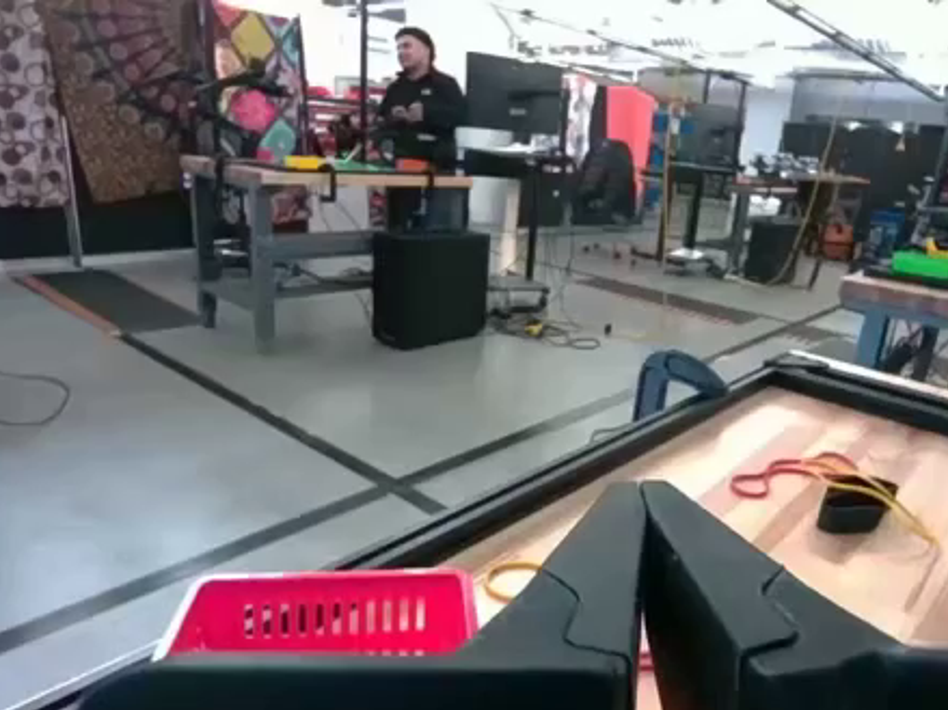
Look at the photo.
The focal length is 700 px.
Expressed in the hand's own frame, the displacement to the red basket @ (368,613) is 101 mm left, 132 mm down and 149 mm forward.
